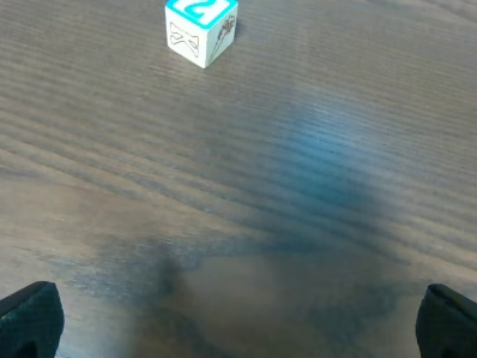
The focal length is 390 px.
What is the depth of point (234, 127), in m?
0.21
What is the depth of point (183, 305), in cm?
16.9
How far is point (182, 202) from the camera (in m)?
0.19
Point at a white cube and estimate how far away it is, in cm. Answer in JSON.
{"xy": [200, 10], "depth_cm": 20.6}
